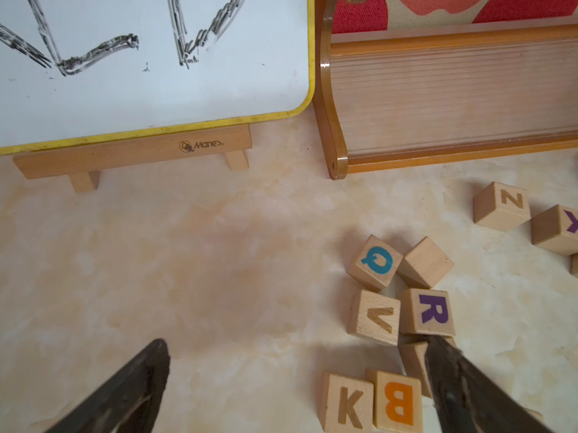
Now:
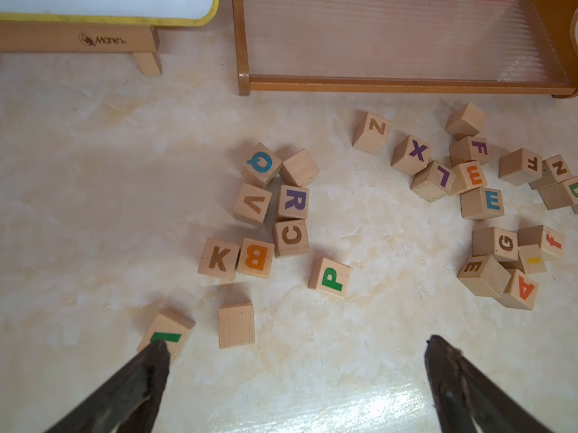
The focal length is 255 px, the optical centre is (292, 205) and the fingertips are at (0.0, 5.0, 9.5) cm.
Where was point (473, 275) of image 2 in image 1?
out of view
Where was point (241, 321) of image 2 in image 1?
out of view
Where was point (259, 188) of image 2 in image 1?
[381, 295]
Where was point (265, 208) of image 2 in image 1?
[396, 324]
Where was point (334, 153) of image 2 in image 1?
[454, 235]
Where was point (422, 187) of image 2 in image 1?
out of view
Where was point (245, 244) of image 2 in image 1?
[381, 382]
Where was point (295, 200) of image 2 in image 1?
[434, 310]
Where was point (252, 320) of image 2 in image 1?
out of view
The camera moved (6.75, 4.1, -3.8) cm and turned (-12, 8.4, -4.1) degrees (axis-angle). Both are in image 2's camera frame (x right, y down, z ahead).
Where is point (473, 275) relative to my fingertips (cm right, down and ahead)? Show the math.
Match in image 1: out of view, so can't triangulate
Estimated depth ≈ 27.1 cm
Right of the camera ≈ 19.3 cm
Down from the camera ≈ 7.0 cm
From the fingertips = (right, down, depth) - fingertips = (19.3, 7.0, 27.1) - (0.0, 5.0, 9.5) = (19.3, 2.0, 17.6) cm
Between the fingers? no
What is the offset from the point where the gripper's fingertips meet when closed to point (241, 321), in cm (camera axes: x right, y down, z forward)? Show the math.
Match in image 1: out of view, so can't triangulate
Estimated depth ≈ 21.4 cm
Right of the camera ≈ -4.3 cm
Down from the camera ≈ 9.1 cm
From the fingertips = (right, down, depth) - fingertips = (-4.3, 9.1, 21.4) - (0.0, 5.0, 9.5) = (-4.3, 4.1, 11.9) cm
Between the fingers? no
